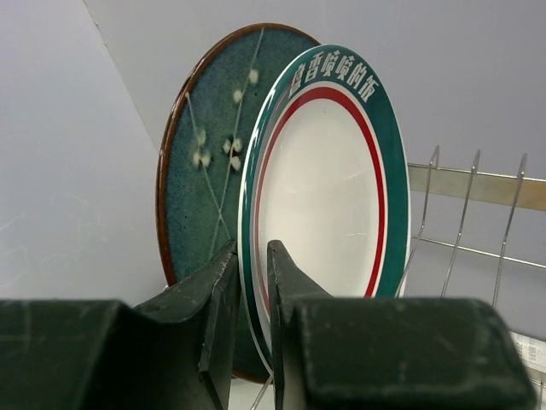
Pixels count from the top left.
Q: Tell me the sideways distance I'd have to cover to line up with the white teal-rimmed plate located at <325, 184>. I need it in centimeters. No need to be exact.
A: 4 cm right, approximately.
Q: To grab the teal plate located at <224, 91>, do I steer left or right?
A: Left, I think.
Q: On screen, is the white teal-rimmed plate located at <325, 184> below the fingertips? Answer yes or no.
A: No.
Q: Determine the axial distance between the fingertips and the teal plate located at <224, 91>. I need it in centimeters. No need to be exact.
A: 7 cm or so.
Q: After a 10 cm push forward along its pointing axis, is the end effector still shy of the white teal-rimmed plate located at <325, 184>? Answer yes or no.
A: No.
